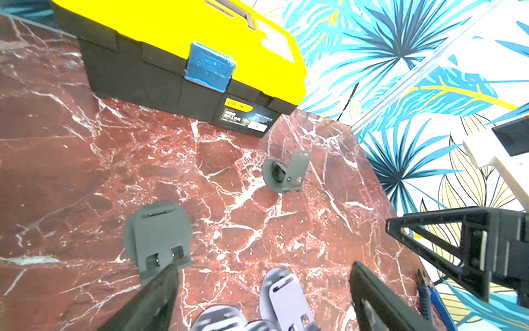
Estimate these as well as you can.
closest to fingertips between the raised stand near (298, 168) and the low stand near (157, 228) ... the low stand
